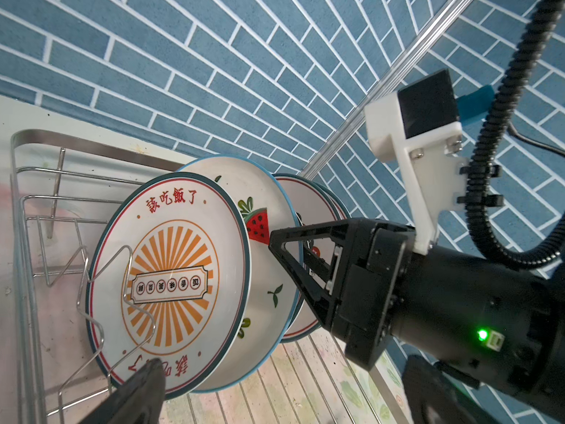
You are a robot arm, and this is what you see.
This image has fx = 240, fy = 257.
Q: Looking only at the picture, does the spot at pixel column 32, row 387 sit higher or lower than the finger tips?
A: In the picture, the spot at pixel column 32, row 387 appears lower than the finger tips.
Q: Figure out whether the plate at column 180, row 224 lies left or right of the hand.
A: From what I can see, left.
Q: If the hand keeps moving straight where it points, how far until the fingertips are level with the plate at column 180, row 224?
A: Looks like 152 mm.
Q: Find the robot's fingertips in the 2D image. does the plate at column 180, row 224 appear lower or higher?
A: In the 2D image, the plate at column 180, row 224 appears higher than the robot's fingertips.
